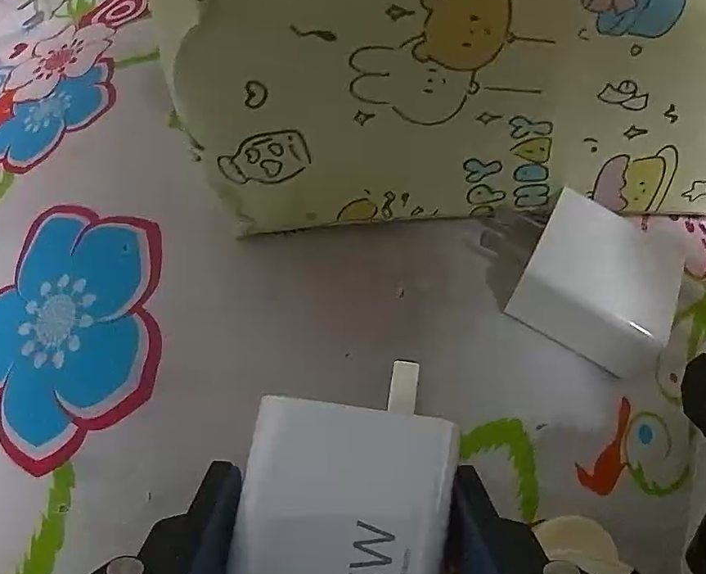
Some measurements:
What's the distance to the surface at (226, 155) from the camera position (millimeters)? Close to 122 mm.
Give me the difference in range between the surface at (123, 169) and the surface at (262, 366), the first being farther. Give it in millimeters. 40 mm behind.
Please report the distance between the lens and the surface at (353, 272). Give it in millimeters. Approximately 154 mm.
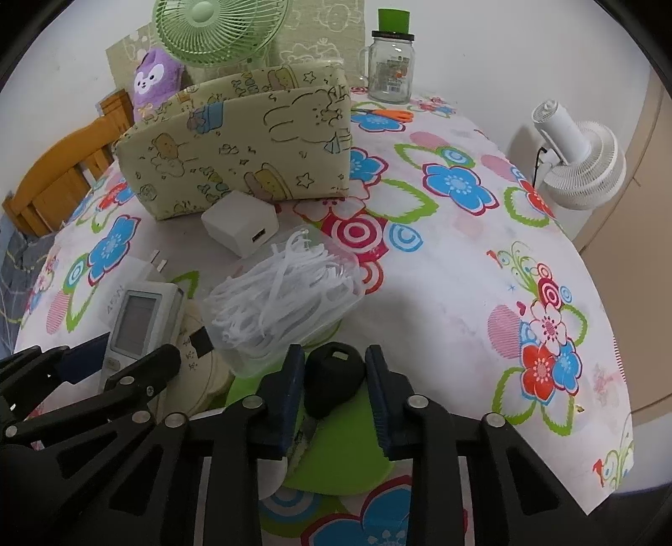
What's the distance to the surface at (344, 295) from the camera position (millimeters)? Close to 146 mm.
Please report the distance between the lens and the surface at (508, 285). Give it in millimeters. Approximately 159 mm.
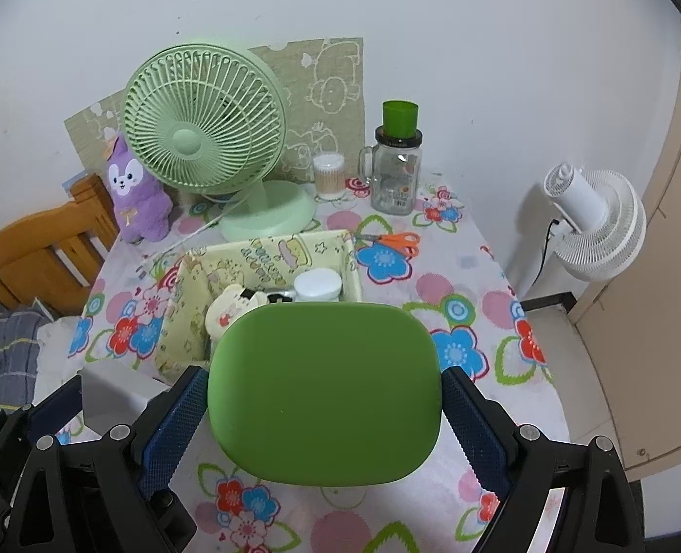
What's the distance to the surface at (426, 532) from the camera position (millimeters)? Close to 201 mm.
Please report the distance between the lens and the surface at (284, 294). Give it in millimeters. Approximately 380 mm.
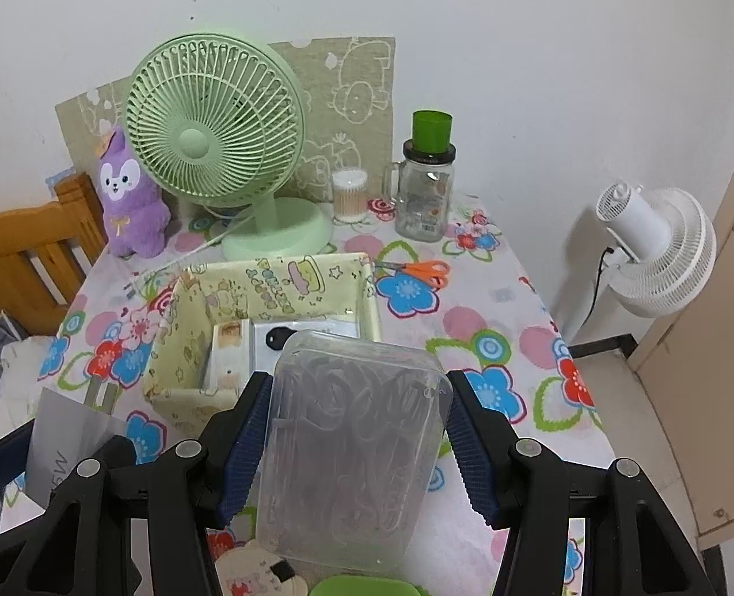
What's the distance to the surface at (280, 267) from the camera position (millimeters)? Close to 349 mm.
Please report the distance between the lens and the surface at (196, 375). Give it in millimeters. Approximately 325 mm.
